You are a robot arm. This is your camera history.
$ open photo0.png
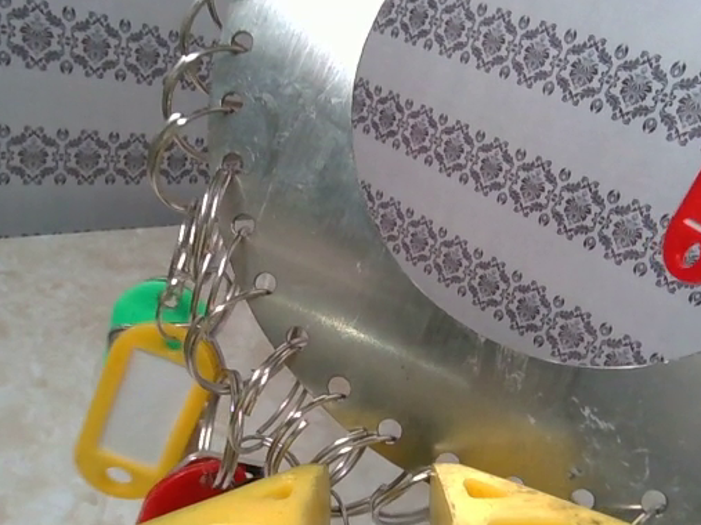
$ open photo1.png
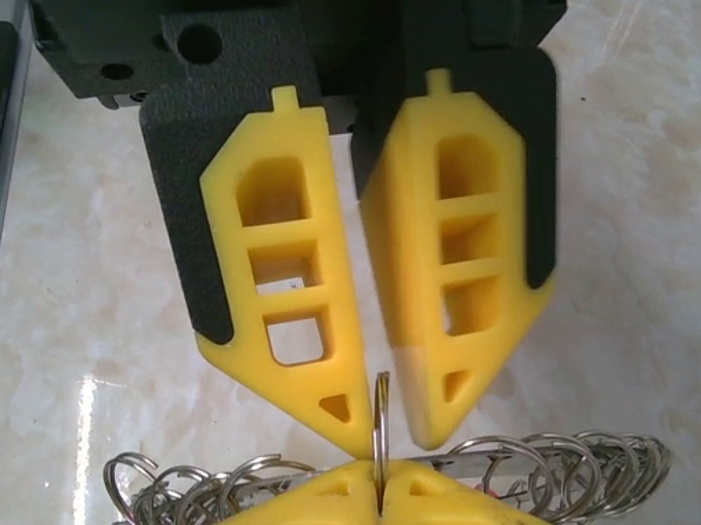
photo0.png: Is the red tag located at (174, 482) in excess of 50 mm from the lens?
Yep
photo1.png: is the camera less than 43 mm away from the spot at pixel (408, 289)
Nope
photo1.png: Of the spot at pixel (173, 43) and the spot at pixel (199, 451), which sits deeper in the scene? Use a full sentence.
Of the spot at pixel (173, 43) and the spot at pixel (199, 451), the more remote from the camera is the spot at pixel (199, 451).
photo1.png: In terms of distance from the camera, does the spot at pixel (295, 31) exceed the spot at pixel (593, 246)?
Nope
